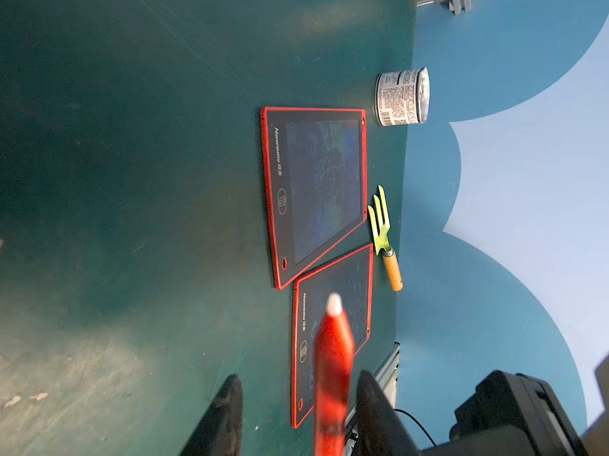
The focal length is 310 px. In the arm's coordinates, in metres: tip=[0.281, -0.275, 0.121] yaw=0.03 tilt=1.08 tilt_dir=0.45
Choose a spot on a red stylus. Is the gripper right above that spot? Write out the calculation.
Red stylus: pixel (329, 414)
Where the gripper would land: (300, 379)
Gap right in the picture ≈ 0.005 m
Gap up in the picture ≈ -0.011 m
Picture right, in the arm's axes = (cos(yaw), sin(yaw)) = (cos(0.03), sin(0.03)) = (1.000, 0.030)
Picture up, in the arm's axes = (-sin(yaw), cos(yaw)) = (-0.030, 1.000)
Move = gap right · picture right + gap up · picture up = 0.005 · (1.000, 0.030) + (-0.011) · (-0.030, 1.000) = (0.005, -0.011) m
Target = tip + move = (0.281, -0.275) + (0.005, -0.011) = (0.286, -0.286) m
Length of the move = √(0.005² + (-0.011)²) = 0.012 m
Lined up (within 0.02 m)? 0.012 < 0.02, so yes
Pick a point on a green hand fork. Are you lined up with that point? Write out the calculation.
Green hand fork: pixel (378, 219)
Where the gripper would land: (300, 379)
Gap right in the picture ≈ 0.403 m
Gap up in the picture ≈ -0.014 m, after correcting for the viewing angle (in raw pixels, the point is above the landing spot)
Picture right, in the arm's axes = (cos(yaw), sin(yaw)) = (cos(0.03), sin(0.03)) = (1.000, 0.030)
Picture up, in the arm's axes = (-sin(yaw), cos(yaw)) = (-0.030, 1.000)
Move = gap right · picture right + gap up · picture up = 0.403 · (1.000, 0.030) + (-0.014) · (-0.030, 1.000) = (0.403, -0.002) m
Target = tip + move = (0.281, -0.275) + (0.403, -0.002) = (0.684, -0.277) m
Length of the move = √(0.403² + (-0.002)²) = 0.403 m
Lined up (within 0.02 m)? 0.403 ≥ 0.02, so no
